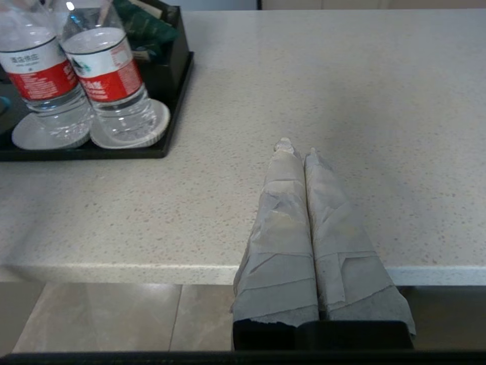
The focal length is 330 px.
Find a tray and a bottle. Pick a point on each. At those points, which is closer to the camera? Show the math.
Tray: pixel (87, 152), depth: about 35.7 cm
Bottle: pixel (91, 34), depth: about 30.3 cm
Depths: 30.3 < 35.7
Closer to the camera: bottle
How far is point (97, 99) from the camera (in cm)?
34.7
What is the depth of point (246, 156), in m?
0.36
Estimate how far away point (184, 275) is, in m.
0.28
